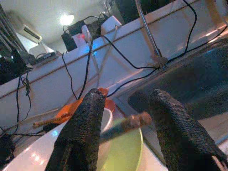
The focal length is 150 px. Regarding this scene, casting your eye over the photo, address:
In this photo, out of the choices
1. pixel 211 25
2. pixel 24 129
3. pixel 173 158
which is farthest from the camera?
pixel 211 25

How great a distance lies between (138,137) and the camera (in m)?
0.225

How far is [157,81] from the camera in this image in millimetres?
551

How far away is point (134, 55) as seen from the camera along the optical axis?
23.97 inches

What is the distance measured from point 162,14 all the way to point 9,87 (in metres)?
0.662

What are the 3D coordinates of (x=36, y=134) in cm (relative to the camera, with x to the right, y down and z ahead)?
(-29.6, 18.6, 54.9)

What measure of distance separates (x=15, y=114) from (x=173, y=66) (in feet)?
2.118

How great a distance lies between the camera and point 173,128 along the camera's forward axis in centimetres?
6.8

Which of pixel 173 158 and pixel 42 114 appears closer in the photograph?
pixel 173 158

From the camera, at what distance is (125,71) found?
618mm

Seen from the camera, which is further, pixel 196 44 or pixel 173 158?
pixel 196 44

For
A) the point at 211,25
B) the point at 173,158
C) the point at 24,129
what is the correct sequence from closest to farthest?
the point at 173,158
the point at 24,129
the point at 211,25

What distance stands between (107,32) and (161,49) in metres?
0.256

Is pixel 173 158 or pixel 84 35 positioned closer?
pixel 173 158

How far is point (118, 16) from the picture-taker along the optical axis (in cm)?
68.7

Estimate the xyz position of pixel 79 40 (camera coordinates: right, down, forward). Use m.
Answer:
(-0.150, -0.192, 0.616)

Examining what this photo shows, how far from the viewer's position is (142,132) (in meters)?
0.244

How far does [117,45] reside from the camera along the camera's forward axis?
1.934 feet

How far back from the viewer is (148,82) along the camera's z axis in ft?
1.814

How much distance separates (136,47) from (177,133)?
0.574m

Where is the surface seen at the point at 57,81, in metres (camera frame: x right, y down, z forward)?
(-0.219, -0.015, 0.562)

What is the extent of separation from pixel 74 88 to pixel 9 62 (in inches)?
11.11

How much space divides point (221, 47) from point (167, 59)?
0.200 meters
